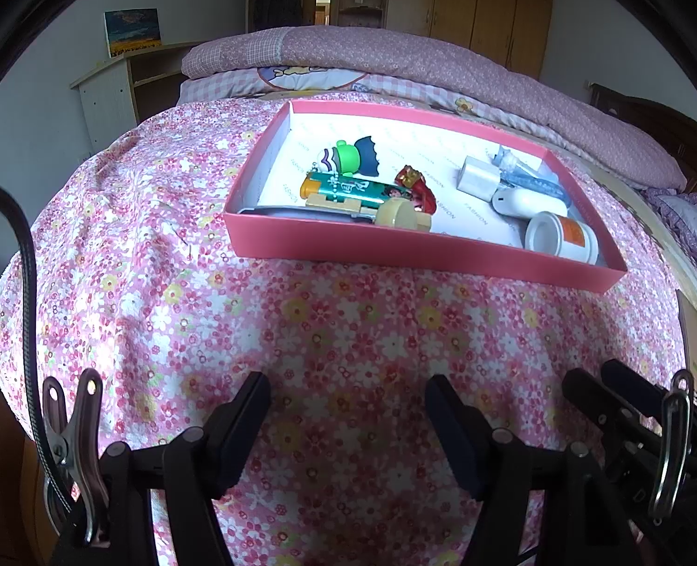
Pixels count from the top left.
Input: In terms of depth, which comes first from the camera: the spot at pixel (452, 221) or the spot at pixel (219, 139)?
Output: the spot at pixel (452, 221)
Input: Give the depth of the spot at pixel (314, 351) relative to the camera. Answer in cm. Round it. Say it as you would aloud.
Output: thirteen centimetres
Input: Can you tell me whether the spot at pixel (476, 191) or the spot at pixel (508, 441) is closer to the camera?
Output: the spot at pixel (508, 441)
